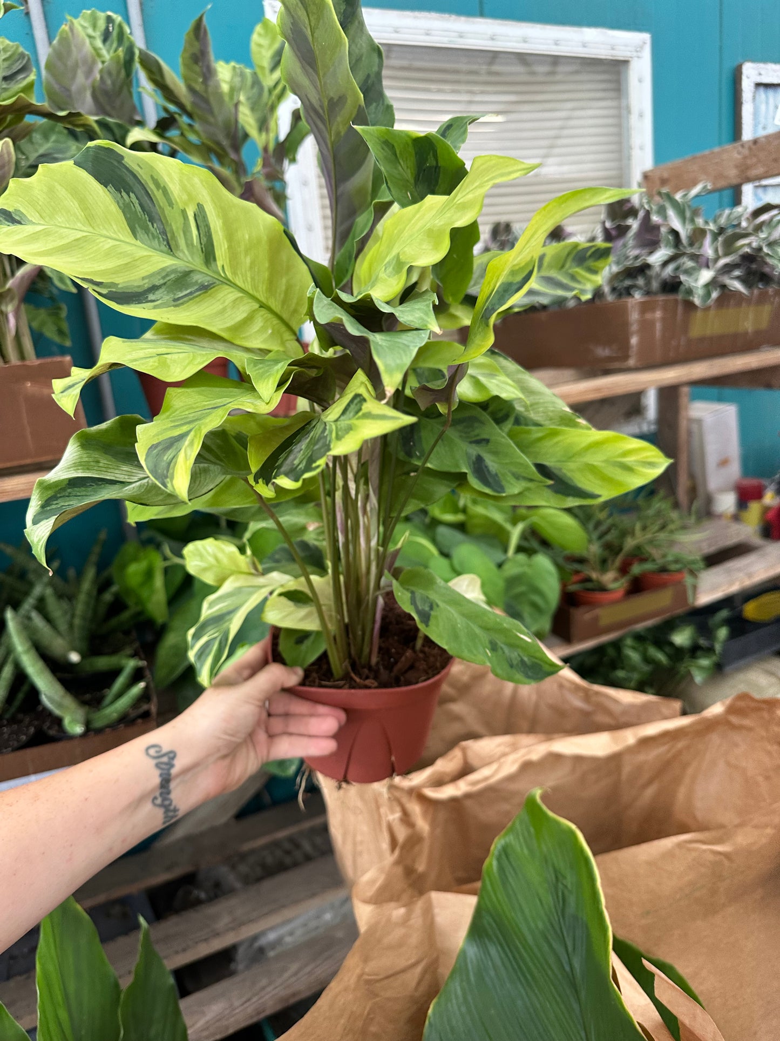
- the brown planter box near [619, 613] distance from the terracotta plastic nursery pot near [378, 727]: 74 cm
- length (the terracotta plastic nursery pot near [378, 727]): 15 cm
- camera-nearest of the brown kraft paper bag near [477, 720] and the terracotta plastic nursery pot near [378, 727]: the terracotta plastic nursery pot
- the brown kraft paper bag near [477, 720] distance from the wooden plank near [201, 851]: 59 cm
